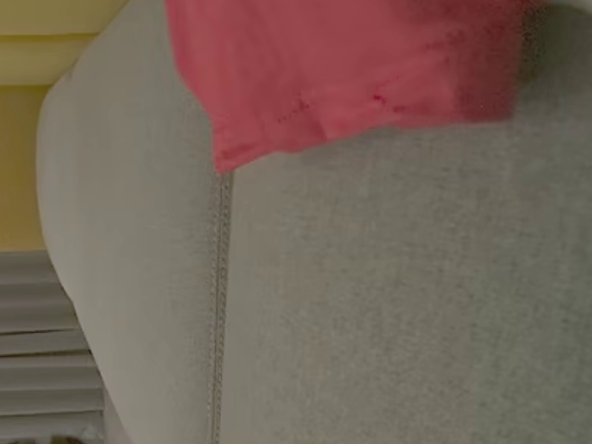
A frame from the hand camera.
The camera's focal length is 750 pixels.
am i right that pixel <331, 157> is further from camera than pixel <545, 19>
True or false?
True
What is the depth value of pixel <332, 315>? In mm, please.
267
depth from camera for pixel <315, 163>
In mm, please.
288
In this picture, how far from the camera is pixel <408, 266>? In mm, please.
227
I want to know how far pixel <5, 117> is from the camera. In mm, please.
2653
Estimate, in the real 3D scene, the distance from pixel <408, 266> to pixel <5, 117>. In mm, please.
2667
